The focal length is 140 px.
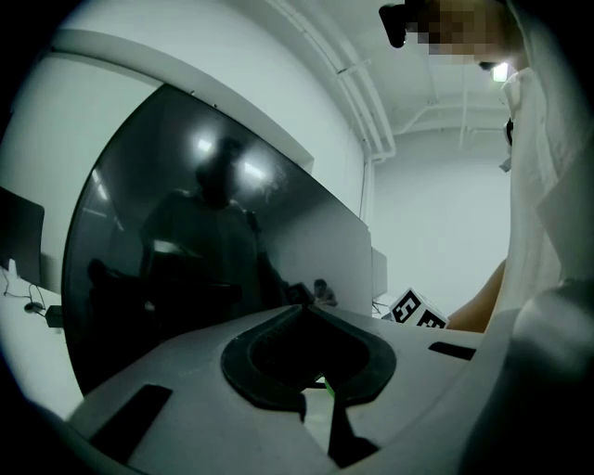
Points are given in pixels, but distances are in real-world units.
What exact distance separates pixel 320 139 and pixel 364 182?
42.40 inches

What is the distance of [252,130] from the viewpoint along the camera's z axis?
2.433ft

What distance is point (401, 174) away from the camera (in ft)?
5.809

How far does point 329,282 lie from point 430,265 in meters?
1.902

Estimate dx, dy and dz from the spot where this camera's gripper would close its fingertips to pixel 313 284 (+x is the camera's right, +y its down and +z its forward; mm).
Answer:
(11, 20, 96)

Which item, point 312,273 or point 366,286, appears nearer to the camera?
point 312,273

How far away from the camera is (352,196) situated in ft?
4.979

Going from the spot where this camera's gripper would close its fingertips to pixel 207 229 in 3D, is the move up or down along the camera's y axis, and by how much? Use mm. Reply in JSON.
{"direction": "up", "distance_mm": 59}

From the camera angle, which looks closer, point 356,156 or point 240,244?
point 240,244

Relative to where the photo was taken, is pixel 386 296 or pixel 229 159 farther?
pixel 386 296

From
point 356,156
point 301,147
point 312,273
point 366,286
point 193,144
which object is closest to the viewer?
point 193,144

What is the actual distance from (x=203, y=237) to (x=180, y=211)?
0.029 m

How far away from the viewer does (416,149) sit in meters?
1.669

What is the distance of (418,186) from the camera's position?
1.595m

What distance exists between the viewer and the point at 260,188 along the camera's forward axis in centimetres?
15.7

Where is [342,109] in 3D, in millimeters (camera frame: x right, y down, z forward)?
(506, -1554, 1341)

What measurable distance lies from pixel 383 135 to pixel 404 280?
2.139m

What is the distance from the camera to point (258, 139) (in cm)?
16.0

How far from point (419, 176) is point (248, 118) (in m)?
2.254

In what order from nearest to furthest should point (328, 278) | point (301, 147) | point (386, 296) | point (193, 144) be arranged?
point (193, 144), point (328, 278), point (301, 147), point (386, 296)

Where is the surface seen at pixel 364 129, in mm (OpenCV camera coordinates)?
(840, -1417, 1501)

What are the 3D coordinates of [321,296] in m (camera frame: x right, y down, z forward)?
(0.034, 0.099, 0.217)

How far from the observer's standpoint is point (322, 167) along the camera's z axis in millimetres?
1042

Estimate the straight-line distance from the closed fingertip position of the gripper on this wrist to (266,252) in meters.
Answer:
0.072

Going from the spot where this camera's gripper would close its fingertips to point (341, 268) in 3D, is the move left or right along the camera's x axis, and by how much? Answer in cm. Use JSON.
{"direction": "right", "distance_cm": 7.5}

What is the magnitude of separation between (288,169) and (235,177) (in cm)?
8.9

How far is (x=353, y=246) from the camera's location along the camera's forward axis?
34.7cm
